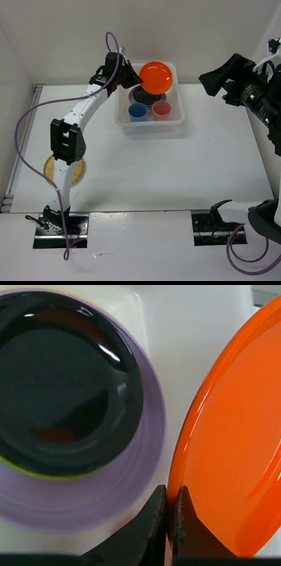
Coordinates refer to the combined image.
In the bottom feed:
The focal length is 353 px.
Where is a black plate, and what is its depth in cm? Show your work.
Position in the image: (47, 381)
Opposite edges: (48, 293), (48, 477)
Span in the image = 477 - 293 = 184 px
Actual span ≈ 15.1 cm
Distance = focal length * actual span / span in the image = 353 * 15.1 / 184 = 29.0 cm
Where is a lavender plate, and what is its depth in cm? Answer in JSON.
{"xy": [34, 502], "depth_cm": 28.5}
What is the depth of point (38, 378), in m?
0.28
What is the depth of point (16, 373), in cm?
27.2
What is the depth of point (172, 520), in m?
0.10
